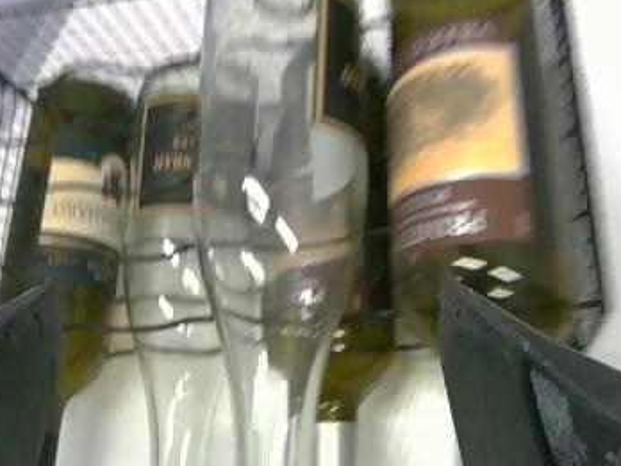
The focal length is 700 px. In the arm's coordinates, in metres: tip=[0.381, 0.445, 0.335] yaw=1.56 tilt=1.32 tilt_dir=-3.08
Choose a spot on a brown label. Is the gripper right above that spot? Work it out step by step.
Brown label: at (457, 136)
Where the gripper would land: (407, 455)
Offset right in the image ≈ 0.050 m
Offset up in the image ≈ 0.103 m
Image right, in the arm's axes = (cos(yaw), sin(yaw)) = (cos(1.56), sin(1.56)) = (0.011, 1.000)
Image up, in the arm's axes = (-sin(yaw), cos(yaw)) = (-1.000, 0.011)
Move = offset right · image right + offset up · image up = 0.050 · (0.011, 1.000) + 0.103 · (-1.000, 0.011) = (-0.102, 0.051) m
Goal = tip + move = (0.381, 0.445) + (-0.102, 0.051) = (0.279, 0.496) m
Distance to move = √((-0.102)² + 0.051²) = 0.114 m
Lined up (within 0.02 m)? 0.114 ≥ 0.02, so no
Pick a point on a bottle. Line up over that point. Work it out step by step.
Bottle: at (363, 352)
Where the gripper would land: (407, 455)
Offset right in the image ≈ -0.013 m
Offset up in the image ≈ 0.047 m
Image right, in the arm's axes = (cos(yaw), sin(yaw)) = (cos(1.56), sin(1.56)) = (0.011, 1.000)
Image up, in the arm's axes = (-sin(yaw), cos(yaw)) = (-1.000, 0.011)
Move = offset right · image right + offset up · image up = -0.013 · (0.011, 1.000) + 0.047 · (-1.000, 0.011) = (-0.047, -0.012) m
Goal = tip + move = (0.381, 0.445) + (-0.047, -0.012) = (0.334, 0.433) m
Distance to move = √((-0.047)² + (-0.012)²) = 0.049 m
Lined up before the move (within 0.02 m)? 0.049 ≥ 0.02, so no
